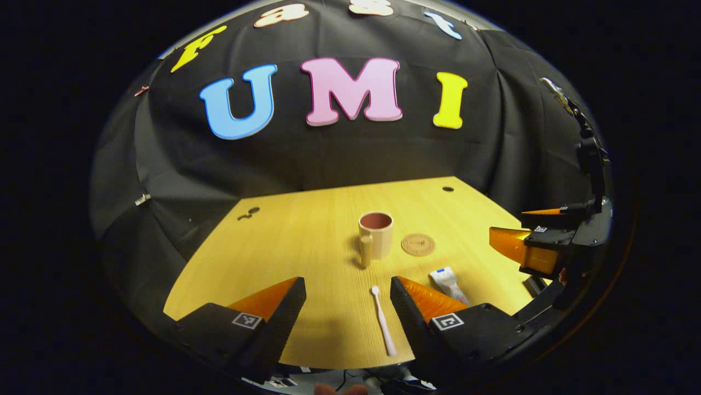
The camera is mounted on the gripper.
### Tell me: the round brown coaster at (x=418, y=244) or the pale pink toothbrush at (x=383, y=321), which is nearer the camera?
The pale pink toothbrush.

### is the small white toothpaste tube at (x=449, y=285) further away than 60 centimeters from cam
No.

### whether the beige cup at (x=377, y=233) is farther from the viewer than the spot at (x=258, y=213)
No.

### Which sits in front relative to the camera, the spot at (x=292, y=241) or the spot at (x=351, y=312)?
The spot at (x=351, y=312).

### Along the viewing direction, how far away is the spot at (x=483, y=292)? Round it.
23 centimeters.

### What's the camera depth reading for the spot at (x=246, y=212)? Round it.
60 centimeters.

### Estimate how far from the lens the spot at (x=210, y=192) is. Round it.
60 centimeters.

### Estimate the camera's range to the spot at (x=426, y=174). Round it.
69 centimeters.

